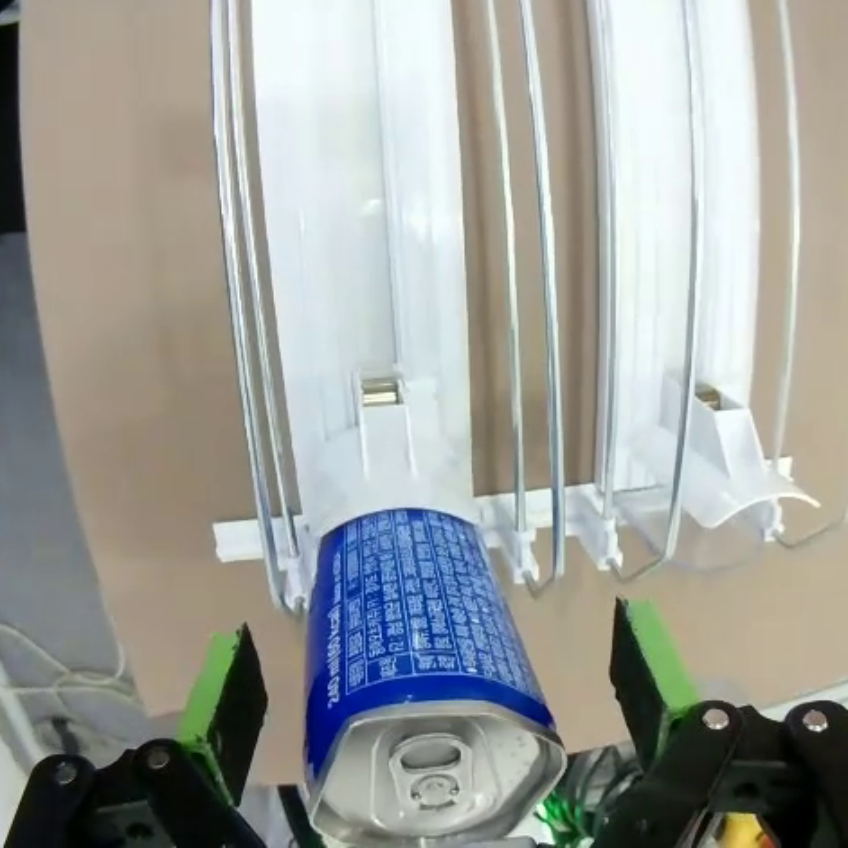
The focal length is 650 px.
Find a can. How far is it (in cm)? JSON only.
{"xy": [433, 740], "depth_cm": 11.2}
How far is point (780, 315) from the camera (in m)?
0.239
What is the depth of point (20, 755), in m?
1.380
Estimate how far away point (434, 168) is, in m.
0.200
